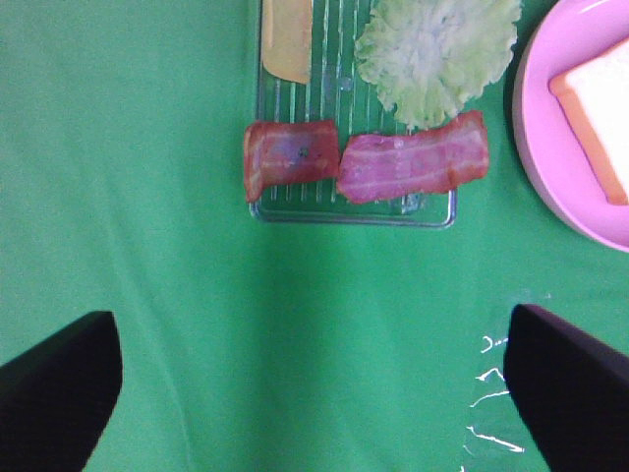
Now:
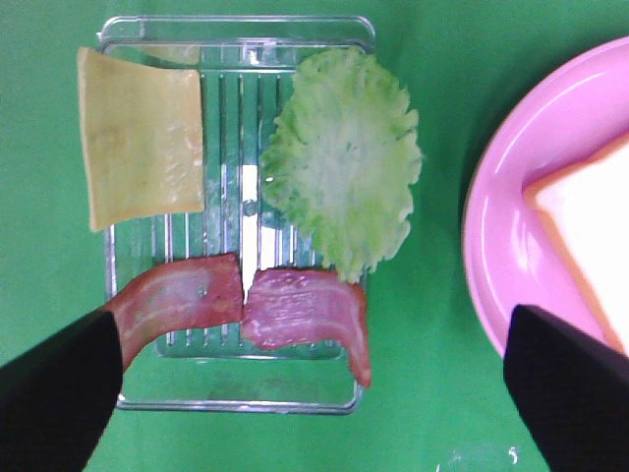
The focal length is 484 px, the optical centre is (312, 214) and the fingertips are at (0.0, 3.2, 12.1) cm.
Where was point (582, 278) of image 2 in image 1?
[596, 140]
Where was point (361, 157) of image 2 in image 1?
[459, 22]
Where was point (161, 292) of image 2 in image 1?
[273, 147]
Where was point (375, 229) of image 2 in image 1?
[478, 67]
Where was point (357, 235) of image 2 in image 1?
[454, 81]
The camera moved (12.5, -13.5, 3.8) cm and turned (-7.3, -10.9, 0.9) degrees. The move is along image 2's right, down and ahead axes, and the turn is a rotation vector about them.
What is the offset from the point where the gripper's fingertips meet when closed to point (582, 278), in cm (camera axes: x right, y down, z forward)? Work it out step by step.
In image 1: (596, 140)
Lens distortion: small
Without the rotation = (596, 140) rotated by (7.3, 10.9, -0.9) degrees = (748, 53)
Disparity in y = 53 - 278 = -225 px
Pixels from centre = 53 - 214 = -161 px
Depth = (focal length * move down - pixels from centre * move ahead) / disparity = (484 * (-13.5) - (-161) * 3.8) / (-225) = (-6534 - (-611.8)) / (-225) = -5922.2 / (-225) = 26.3 cm
Right of the camera ≈ 14.5 cm
Down from the camera ≈ 3.5 cm
Offset = (right, down, depth) - fingertips = (14.5, 3.5, 26.3) - (0.0, 3.2, 12.1) = (14.5, 0.3, 14.2) cm
Would closing now pinch that exact spot? no
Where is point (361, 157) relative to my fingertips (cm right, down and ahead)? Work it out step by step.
In image 1: (459, 22)
Lens distortion: small
Without the rotation = (459, 22) rotated by (7.3, 10.9, -0.9) degrees = (577, -78)
Disparity in y = -78 - 157 = -235 px
Pixels from centre = -78 - 214 = -292 px
Depth = (focal length * move down - pixels from centre * move ahead) / disparity = (484 * (-13.5) - (-292) * 3.8) / (-235) = (-6534 - (-1109.6)) / (-235) = -5424.4 / (-235) = 23.1 cm
Right of the camera = (x - centre x) * depth / focal length = (361 - 312) * 23.1 / 484 = 2.3 cm
Down from the camera = (y - centre y) * depth / focal length = (157 - 214) * 23.1 / 484 = -2.7 cm
Offset = (right, down, depth) - fingertips = (2.3, -2.7, 23.1) - (0.0, 3.2, 12.1) = (2.3, -5.9, 11.0) cm
Would closing now pinch that exact spot? no
